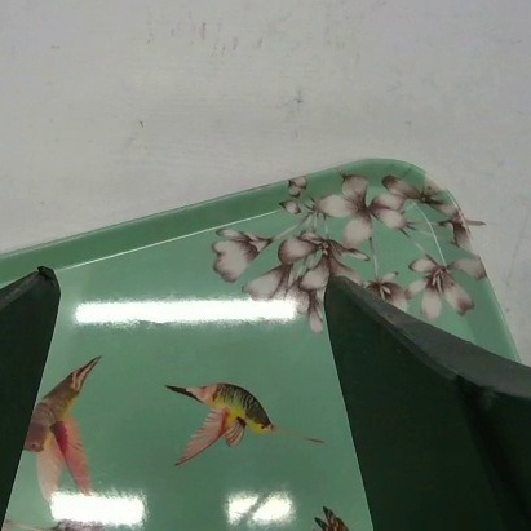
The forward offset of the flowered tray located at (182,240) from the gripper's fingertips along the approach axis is 0.090 metres.
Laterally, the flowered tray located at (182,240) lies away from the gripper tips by 0.009 metres to the left.
